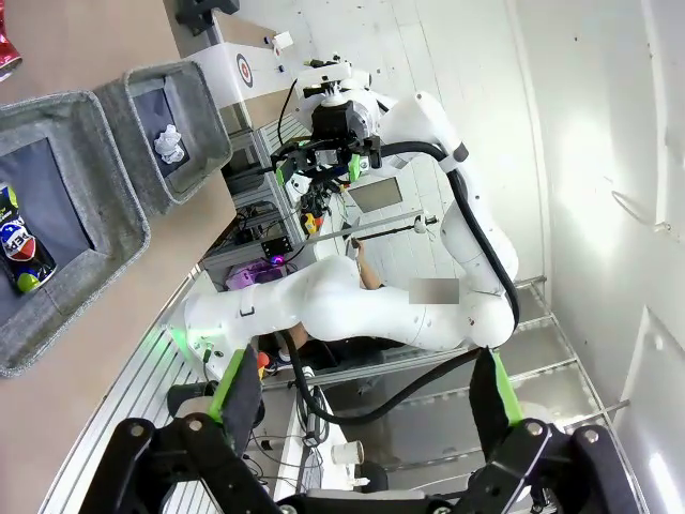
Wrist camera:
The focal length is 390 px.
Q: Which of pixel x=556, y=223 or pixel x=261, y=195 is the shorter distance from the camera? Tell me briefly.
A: Pixel x=261, y=195.
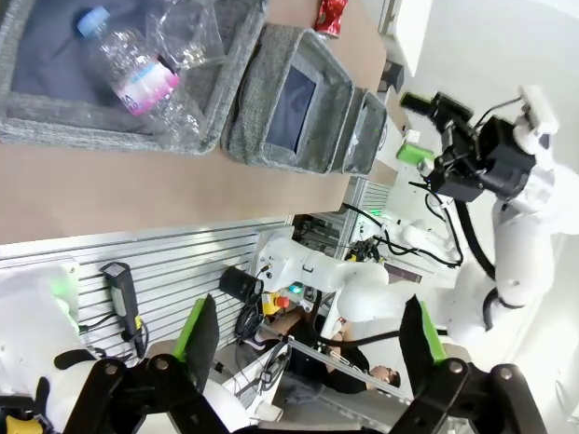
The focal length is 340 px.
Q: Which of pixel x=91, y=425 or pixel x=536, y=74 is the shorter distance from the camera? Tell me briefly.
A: Pixel x=91, y=425.
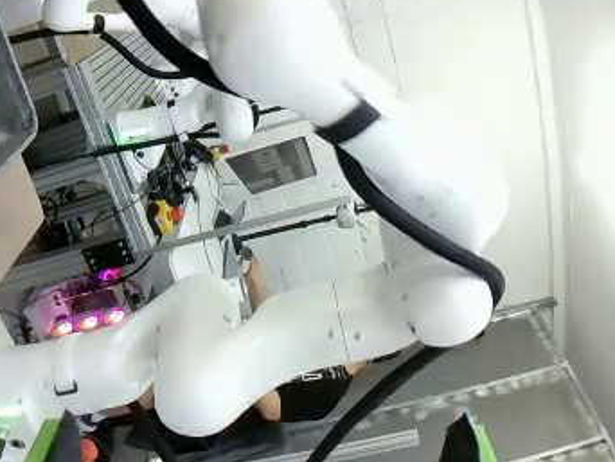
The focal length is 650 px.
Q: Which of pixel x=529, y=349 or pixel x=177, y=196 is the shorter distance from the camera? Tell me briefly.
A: Pixel x=177, y=196.
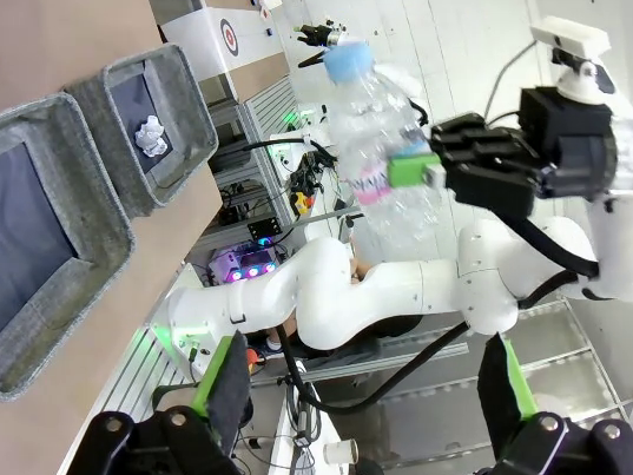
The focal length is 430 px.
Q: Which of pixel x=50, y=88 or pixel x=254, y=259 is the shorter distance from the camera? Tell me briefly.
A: Pixel x=50, y=88.
